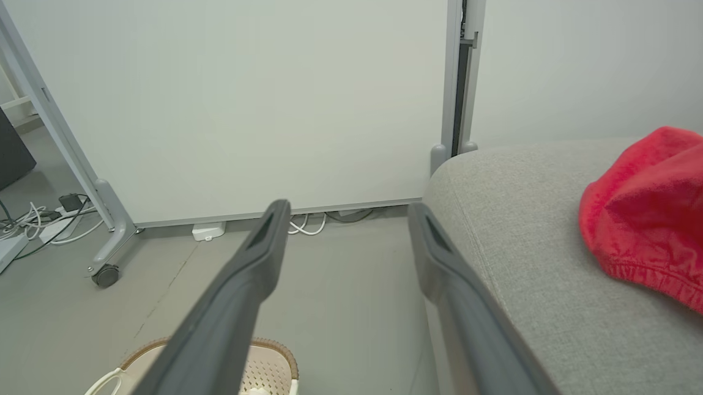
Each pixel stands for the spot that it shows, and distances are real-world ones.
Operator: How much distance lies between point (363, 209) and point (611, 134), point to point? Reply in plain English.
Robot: Roughly 70.4 centimeters in a straight line.
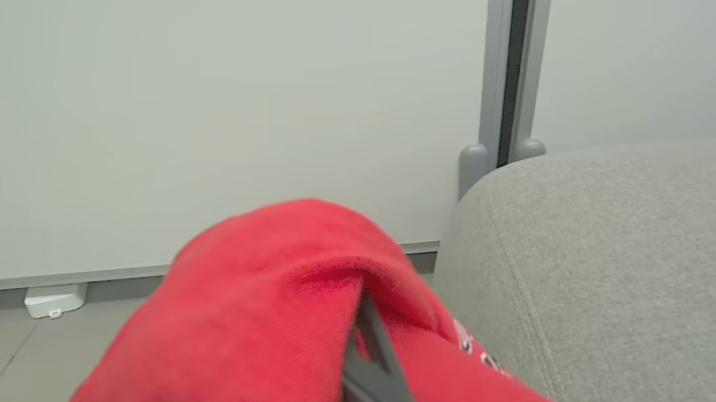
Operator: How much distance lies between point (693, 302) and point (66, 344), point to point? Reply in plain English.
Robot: Roughly 84.4 centimeters in a straight line.
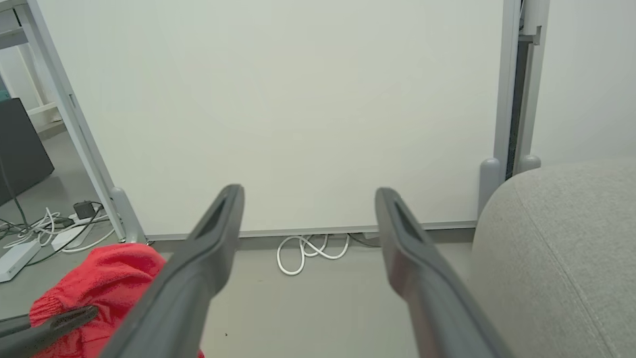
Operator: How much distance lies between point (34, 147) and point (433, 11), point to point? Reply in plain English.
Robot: Roughly 232.6 centimeters in a straight line.
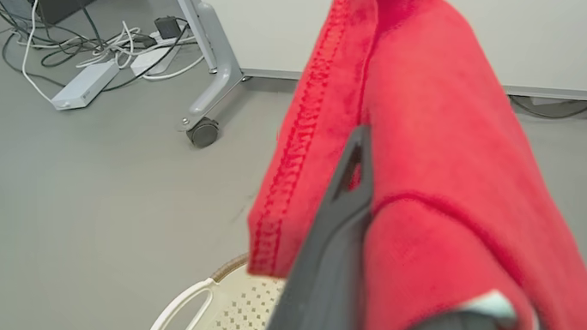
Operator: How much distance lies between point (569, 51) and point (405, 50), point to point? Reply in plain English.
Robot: Roughly 65.9 centimeters in a straight line.
